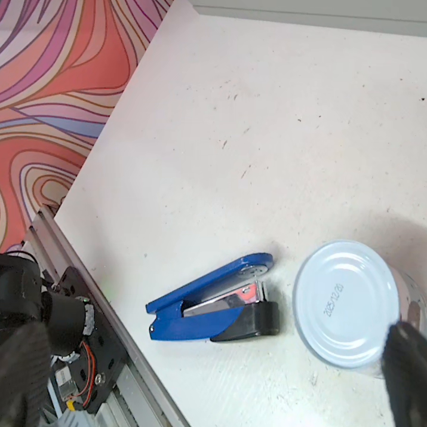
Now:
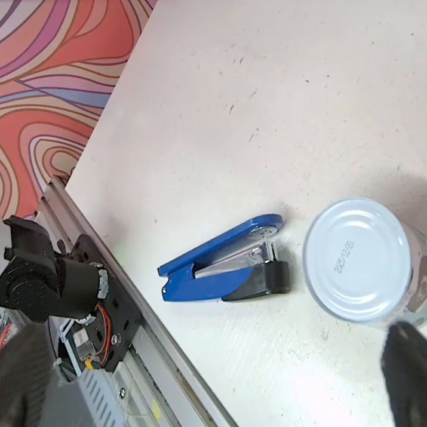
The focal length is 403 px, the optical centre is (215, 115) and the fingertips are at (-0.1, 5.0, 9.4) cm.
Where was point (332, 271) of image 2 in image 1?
[322, 314]
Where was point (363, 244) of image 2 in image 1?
[352, 288]
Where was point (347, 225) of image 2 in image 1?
[337, 267]
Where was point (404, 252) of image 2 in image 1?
[393, 297]
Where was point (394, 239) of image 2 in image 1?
[383, 284]
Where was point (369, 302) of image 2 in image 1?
[358, 348]
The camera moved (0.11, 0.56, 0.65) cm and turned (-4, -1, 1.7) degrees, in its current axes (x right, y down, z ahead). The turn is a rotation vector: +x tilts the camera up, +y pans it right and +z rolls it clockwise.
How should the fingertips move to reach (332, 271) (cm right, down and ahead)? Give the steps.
Match in image 1: (322, 314)
Lens distortion: small
Corrected for the turn = (322, 314) rotated by (4, 1, -1.7) degrees = (331, 278)
Disparity in y = 278 - 271 = 7 px, too small to triangulate
Depth by eye ≈ 26.9 cm
Right of the camera ≈ 7.9 cm
Down from the camera ≈ 9.8 cm
From the fingertips = (right, down, depth) - fingertips = (7.9, 9.8, 26.9) - (-0.1, 5.0, 9.4) = (8.0, 4.8, 17.5) cm
Between the fingers? no
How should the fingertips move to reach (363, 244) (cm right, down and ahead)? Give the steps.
Match in image 1: (352, 288)
Lens distortion: small
Corrected for the turn = (352, 288) rotated by (4, 1, -1.7) degrees = (361, 252)
Disparity in y = 252 - 244 = 8 px, too small to triangulate
Depth by eye ≈ 26.1 cm
Right of the camera ≈ 9.6 cm
Down from the camera ≈ 7.9 cm
From the fingertips = (right, down, depth) - fingertips = (9.6, 7.9, 26.1) - (-0.1, 5.0, 9.4) = (9.7, 2.9, 16.7) cm
Between the fingers? no
